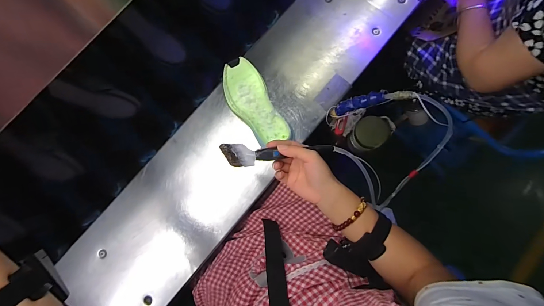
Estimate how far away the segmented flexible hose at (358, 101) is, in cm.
51.6
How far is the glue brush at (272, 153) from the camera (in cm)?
40.1
